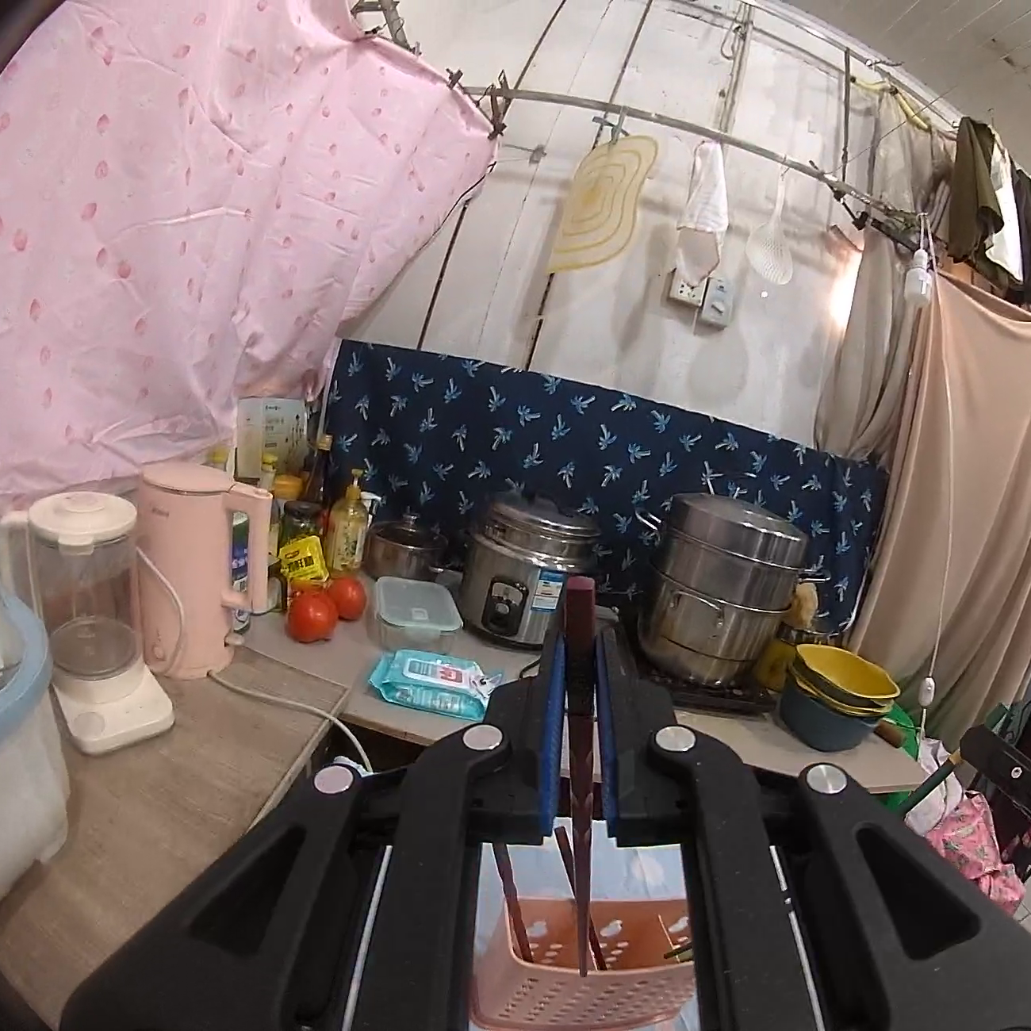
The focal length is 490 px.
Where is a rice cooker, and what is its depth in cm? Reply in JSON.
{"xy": [527, 546], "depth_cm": 85.1}
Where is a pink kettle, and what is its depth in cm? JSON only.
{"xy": [188, 503], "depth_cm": 40.3}
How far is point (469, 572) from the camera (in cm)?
88.1
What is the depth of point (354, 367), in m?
1.04
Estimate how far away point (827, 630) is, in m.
1.04
